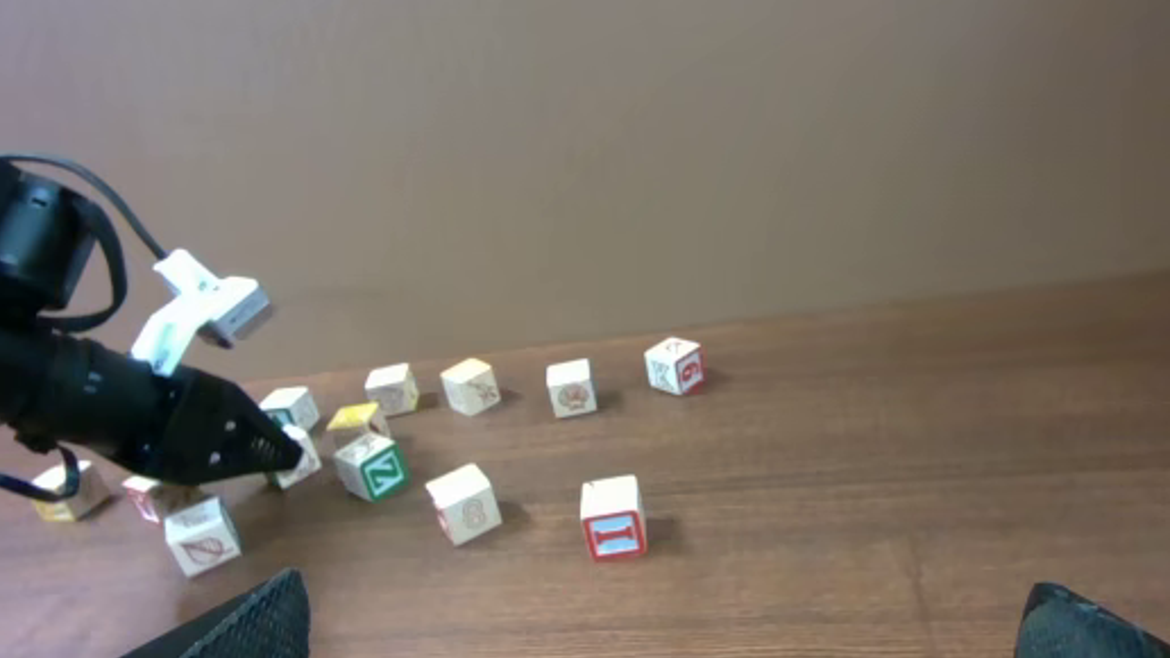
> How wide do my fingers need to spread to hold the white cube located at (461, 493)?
I'd say 3.0cm.
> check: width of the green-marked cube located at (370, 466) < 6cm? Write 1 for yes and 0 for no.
1
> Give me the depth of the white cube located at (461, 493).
The white cube located at (461, 493) sits about 41.0cm away.
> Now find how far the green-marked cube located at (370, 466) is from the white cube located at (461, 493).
It comes to 9.2cm.
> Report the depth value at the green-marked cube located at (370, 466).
It's roughly 46.5cm from the lens.
